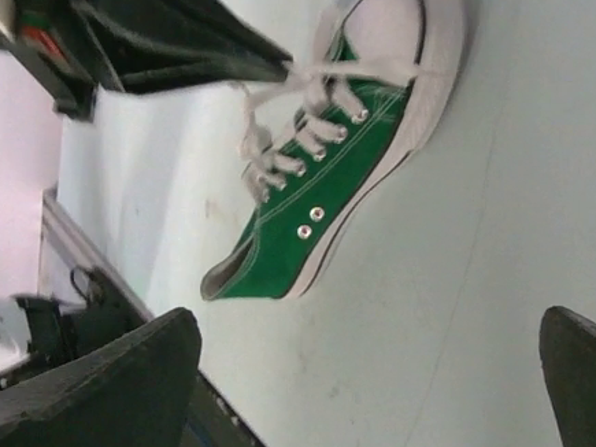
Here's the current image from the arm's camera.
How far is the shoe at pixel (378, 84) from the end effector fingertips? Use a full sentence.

The gap between the jaw tips and the shoe at pixel (378, 84) is about 21.7 centimetres.

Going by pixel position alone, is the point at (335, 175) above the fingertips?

Yes.

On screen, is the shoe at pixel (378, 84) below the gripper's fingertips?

No.

